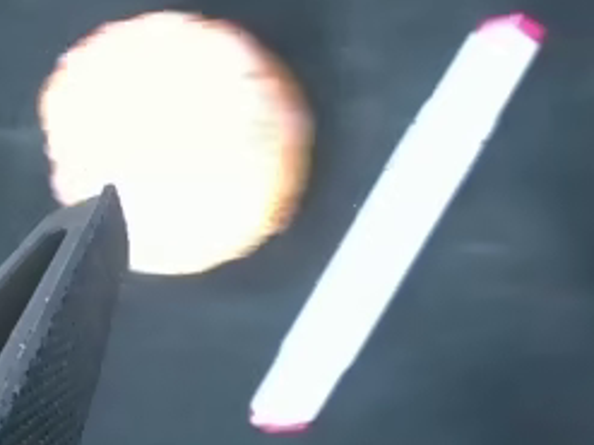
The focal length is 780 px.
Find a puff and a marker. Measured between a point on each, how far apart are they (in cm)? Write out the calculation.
Puff: at (176, 135), depth ~ 23.4 cm
Marker: at (393, 220), depth ~ 25.3 cm
Difference across the image ~ 7.0 cm
Depth difference = 25.3 - 23.4 = 1.9 cm
Distance = sqrt(difference across the image**2 + depth difference**2) = sqrt(7.0**2 + 1.9**2) = 7.3 cm
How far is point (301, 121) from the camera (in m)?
0.26
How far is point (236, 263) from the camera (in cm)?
27.5
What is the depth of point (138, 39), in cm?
23.1
